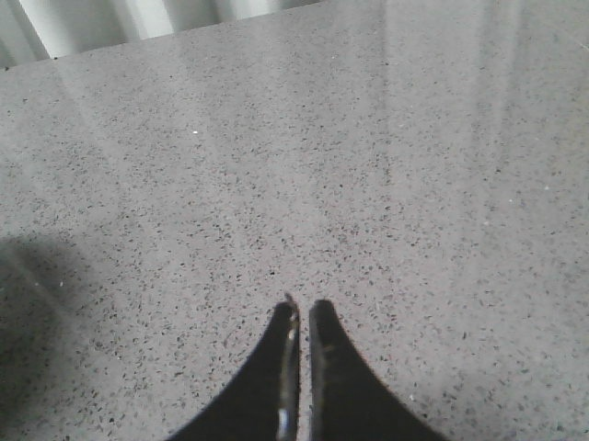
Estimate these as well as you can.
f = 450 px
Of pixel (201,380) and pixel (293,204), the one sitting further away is pixel (293,204).
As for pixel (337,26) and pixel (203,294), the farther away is pixel (337,26).
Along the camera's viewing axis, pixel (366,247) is 27 centimetres out.
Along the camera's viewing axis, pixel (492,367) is 21 centimetres out.
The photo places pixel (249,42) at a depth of 53 centimetres.
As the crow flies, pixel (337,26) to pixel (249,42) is 10 centimetres.
